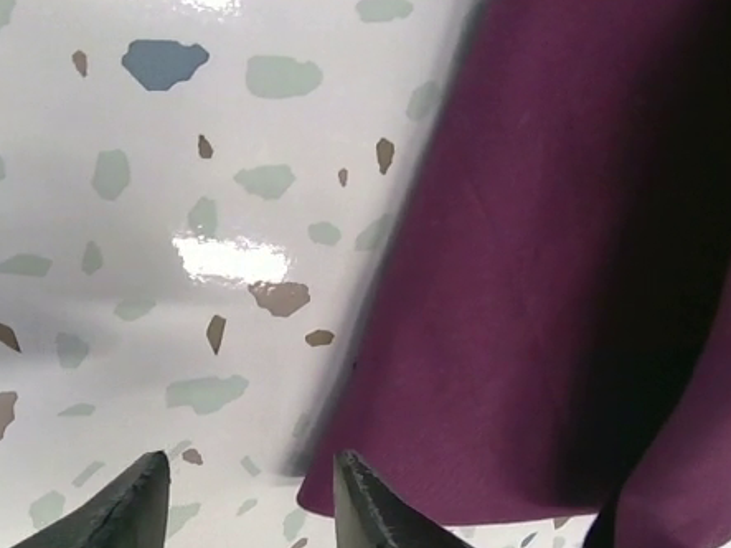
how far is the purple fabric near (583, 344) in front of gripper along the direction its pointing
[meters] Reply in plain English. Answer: For the fingertips to be even with the purple fabric, the arm must advance 0.067 m.
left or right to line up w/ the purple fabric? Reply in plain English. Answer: Horizontally, the purple fabric is offset from the gripper to the right.
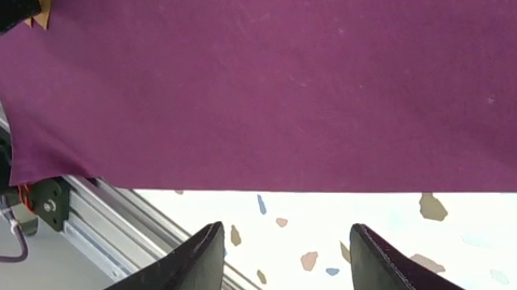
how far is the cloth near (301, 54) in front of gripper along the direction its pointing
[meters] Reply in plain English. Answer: For the fingertips to be even with the cloth, the arm must advance 0.138 m.
